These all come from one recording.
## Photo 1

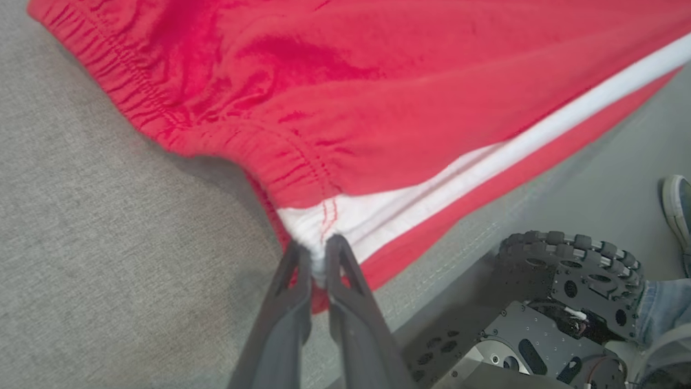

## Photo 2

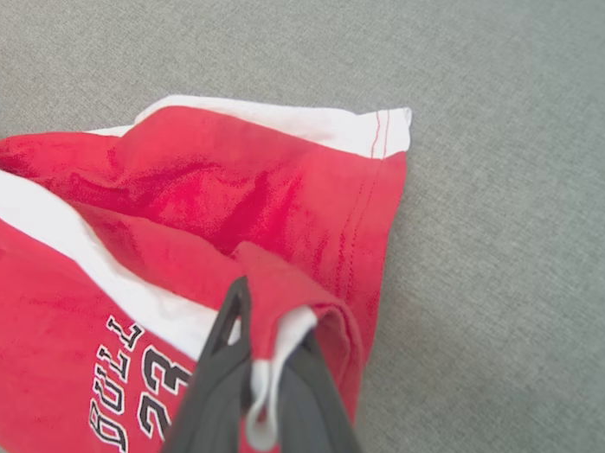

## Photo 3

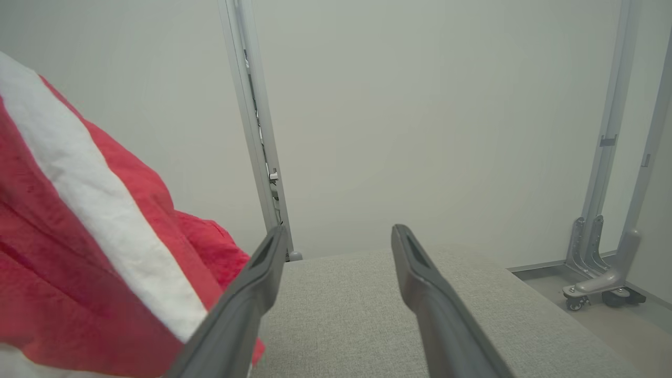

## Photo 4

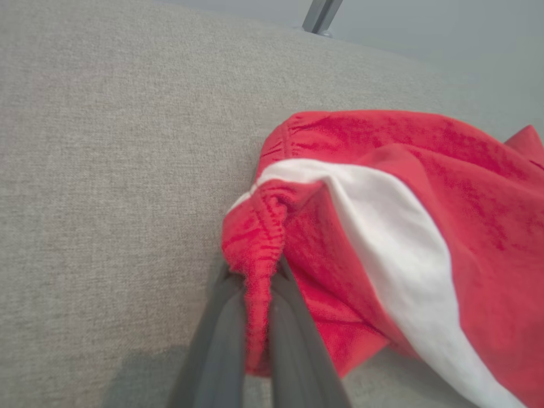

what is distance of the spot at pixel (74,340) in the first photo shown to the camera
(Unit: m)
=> 0.130
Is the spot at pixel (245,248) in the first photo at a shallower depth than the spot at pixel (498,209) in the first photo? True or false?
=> true
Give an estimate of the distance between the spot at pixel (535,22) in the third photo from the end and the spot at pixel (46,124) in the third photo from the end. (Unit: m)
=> 0.280
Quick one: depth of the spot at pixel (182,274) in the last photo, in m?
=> 0.121
